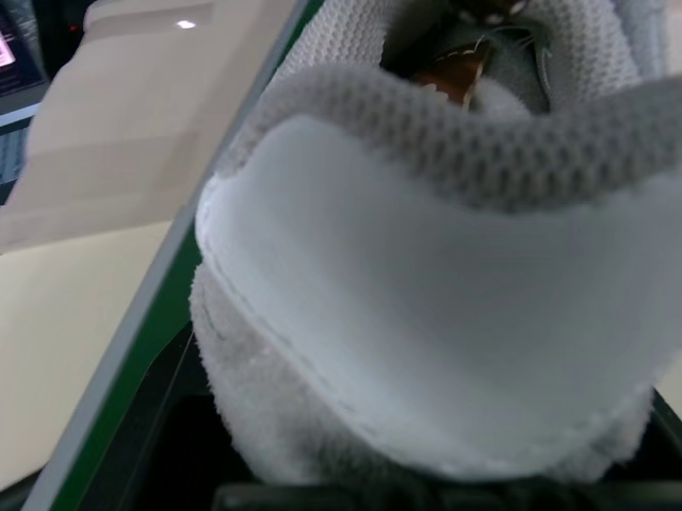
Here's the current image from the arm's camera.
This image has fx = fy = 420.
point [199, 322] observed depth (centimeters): 6.3
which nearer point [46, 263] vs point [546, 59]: point [546, 59]
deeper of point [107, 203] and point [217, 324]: point [107, 203]
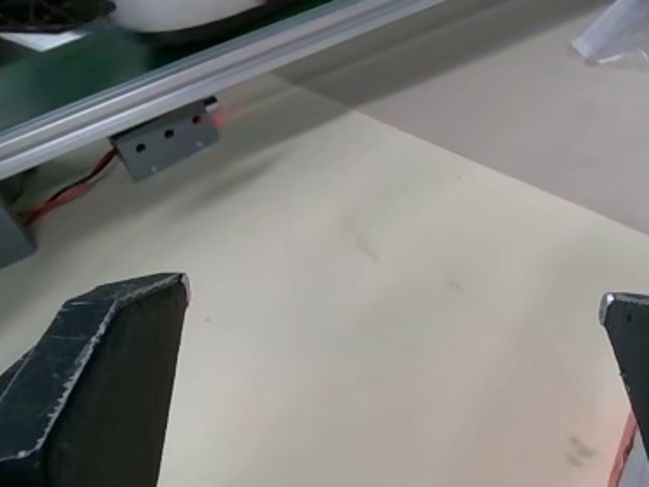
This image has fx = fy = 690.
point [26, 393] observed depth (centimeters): 6.5
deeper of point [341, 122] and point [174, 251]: point [341, 122]
